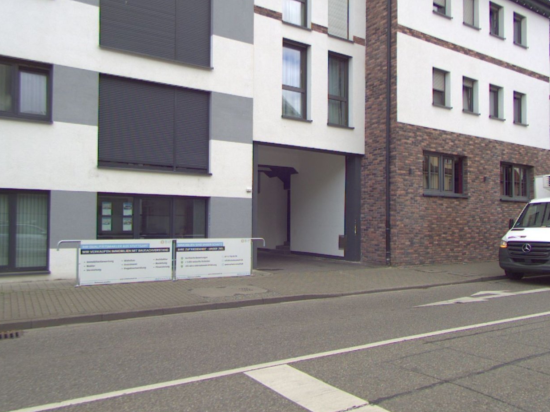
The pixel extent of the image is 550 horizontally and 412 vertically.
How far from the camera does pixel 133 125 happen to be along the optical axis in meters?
10.7

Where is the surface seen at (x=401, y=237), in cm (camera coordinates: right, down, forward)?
(392, 95, 1392)

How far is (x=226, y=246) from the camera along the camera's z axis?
1067 cm

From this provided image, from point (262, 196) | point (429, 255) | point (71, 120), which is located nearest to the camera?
point (71, 120)

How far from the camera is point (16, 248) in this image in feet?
30.6

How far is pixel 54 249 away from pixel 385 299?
23.9 ft

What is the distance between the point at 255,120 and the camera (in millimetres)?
12574

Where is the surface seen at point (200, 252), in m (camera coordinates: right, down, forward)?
(-1.77, 1.05, 10.24)

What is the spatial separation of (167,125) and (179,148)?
62 centimetres

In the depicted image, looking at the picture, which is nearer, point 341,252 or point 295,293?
point 295,293

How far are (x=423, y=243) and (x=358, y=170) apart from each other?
309 cm

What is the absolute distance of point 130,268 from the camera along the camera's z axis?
30.5 feet

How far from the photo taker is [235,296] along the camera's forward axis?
28.6 feet

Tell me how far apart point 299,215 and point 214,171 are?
6.21 meters

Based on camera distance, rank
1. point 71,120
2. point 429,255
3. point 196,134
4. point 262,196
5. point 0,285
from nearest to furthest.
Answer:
1. point 0,285
2. point 71,120
3. point 196,134
4. point 429,255
5. point 262,196

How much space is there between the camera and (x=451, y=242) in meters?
15.4

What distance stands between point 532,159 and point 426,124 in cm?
682

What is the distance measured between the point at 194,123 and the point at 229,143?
111cm

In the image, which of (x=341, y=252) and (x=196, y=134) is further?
(x=341, y=252)

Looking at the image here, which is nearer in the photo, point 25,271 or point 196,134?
point 25,271

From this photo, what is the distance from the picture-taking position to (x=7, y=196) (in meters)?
9.16

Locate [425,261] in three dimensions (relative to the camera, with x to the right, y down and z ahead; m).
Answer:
(4.88, 1.75, 14.56)

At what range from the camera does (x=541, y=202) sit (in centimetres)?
1274
